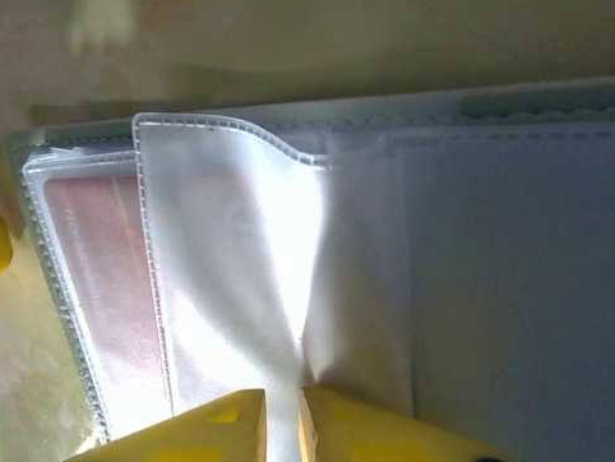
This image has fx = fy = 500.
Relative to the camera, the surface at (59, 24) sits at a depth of 97 millimeters.
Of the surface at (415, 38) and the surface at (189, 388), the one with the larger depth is the surface at (189, 388).
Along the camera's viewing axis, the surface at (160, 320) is 106 millimeters out.
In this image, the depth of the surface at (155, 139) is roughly 86 millimeters.
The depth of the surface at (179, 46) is 84 millimeters.
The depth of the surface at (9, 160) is 124 millimeters.
